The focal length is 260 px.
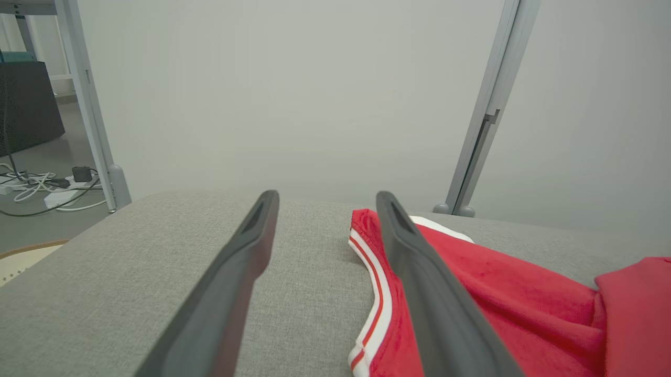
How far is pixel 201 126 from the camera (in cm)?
68.0

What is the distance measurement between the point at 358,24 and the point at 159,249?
1.789 feet

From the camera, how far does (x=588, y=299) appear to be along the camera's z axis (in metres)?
0.223

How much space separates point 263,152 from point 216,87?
0.195 metres

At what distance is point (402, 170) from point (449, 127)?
153mm

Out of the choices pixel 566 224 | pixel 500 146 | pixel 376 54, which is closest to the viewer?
pixel 376 54

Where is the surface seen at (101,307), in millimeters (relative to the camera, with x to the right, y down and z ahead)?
(-206, 110, 222)

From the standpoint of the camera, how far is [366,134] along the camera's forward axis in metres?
0.644

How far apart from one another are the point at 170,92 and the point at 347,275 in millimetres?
660

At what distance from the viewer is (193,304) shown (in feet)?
0.201

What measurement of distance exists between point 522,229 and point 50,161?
196.8 cm

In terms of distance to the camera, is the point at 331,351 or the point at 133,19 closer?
the point at 331,351

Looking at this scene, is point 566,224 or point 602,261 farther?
point 566,224

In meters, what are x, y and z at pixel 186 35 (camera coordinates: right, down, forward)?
(-0.338, -0.342, 0.582)

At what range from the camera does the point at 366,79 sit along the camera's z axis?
58.8 centimetres

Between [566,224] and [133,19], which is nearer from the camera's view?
[133,19]

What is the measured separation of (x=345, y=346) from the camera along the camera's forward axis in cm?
20.3

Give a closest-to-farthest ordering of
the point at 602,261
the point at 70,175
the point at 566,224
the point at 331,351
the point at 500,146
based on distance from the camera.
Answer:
the point at 331,351 → the point at 602,261 → the point at 500,146 → the point at 566,224 → the point at 70,175

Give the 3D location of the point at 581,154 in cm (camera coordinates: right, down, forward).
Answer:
(60.4, -7.2, 60.5)

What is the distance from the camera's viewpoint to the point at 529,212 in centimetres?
68.9

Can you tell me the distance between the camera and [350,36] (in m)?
0.552

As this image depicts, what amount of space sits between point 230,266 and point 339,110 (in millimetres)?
591

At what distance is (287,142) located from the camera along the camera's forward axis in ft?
2.216
